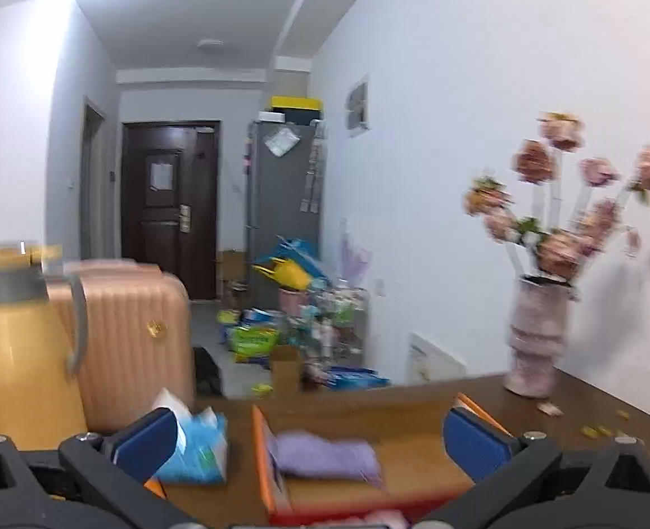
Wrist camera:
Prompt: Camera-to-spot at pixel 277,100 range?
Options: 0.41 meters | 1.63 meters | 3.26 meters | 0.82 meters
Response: 3.26 meters

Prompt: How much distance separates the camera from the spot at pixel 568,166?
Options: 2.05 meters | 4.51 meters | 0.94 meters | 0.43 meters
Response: 0.94 meters

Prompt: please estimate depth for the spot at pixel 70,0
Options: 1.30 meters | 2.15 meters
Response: 2.15 meters

